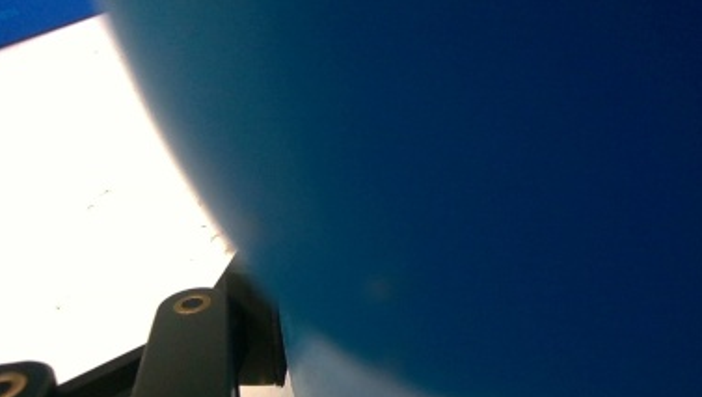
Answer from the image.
Of point 28,343 and point 136,163, the one sitting further away is point 136,163.
Point 69,28 has a depth from the camera of 0.312 metres.
Checking point 164,315 against point 155,297, the one with less depth is point 164,315.
The direct distance between point 155,297 and point 192,245 works out to 0.027 metres.
